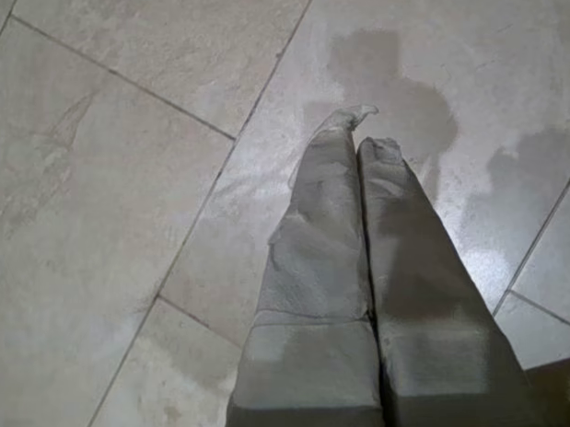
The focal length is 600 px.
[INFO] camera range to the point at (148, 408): 74.1 centimeters
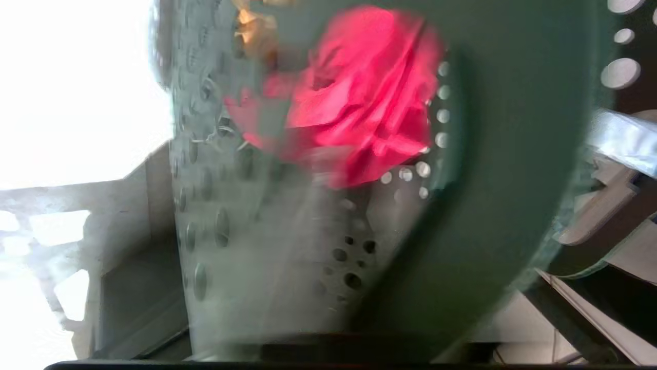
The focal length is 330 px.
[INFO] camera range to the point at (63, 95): 33.6 centimeters
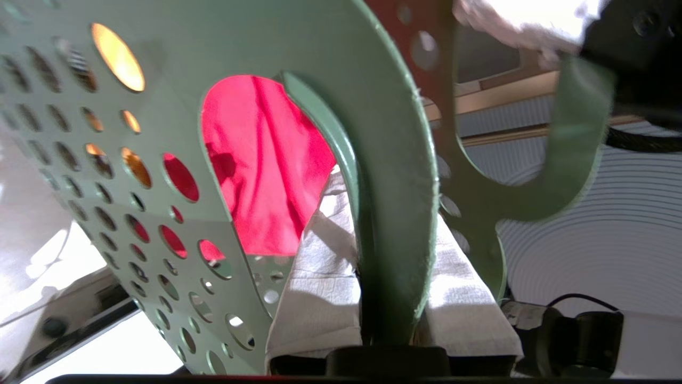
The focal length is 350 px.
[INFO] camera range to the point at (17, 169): 55.9 centimeters
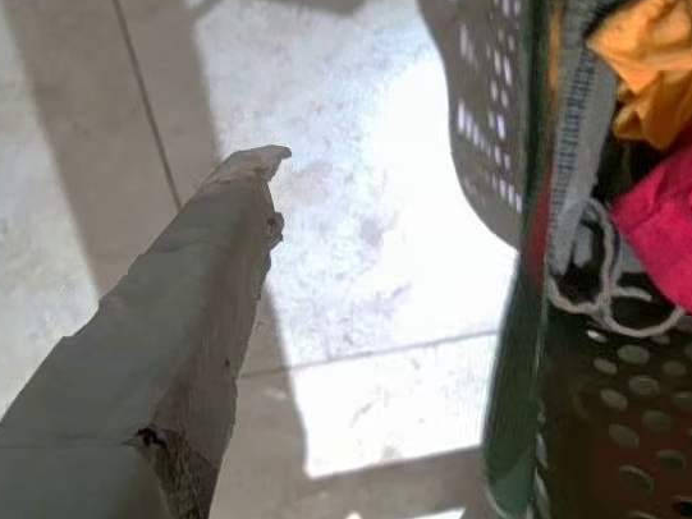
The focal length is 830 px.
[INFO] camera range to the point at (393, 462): 59.8 centimeters
